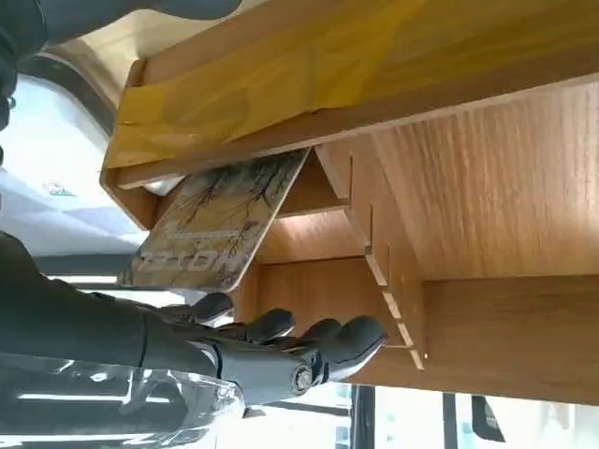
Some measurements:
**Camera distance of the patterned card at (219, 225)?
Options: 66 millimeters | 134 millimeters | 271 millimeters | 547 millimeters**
134 millimeters

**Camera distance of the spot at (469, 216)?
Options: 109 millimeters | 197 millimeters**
197 millimeters

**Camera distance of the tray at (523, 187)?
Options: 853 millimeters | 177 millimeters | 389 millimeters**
177 millimeters

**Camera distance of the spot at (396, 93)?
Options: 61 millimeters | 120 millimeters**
120 millimeters

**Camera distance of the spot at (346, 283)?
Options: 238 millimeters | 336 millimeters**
238 millimeters

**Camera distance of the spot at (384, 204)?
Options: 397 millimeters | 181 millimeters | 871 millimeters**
181 millimeters

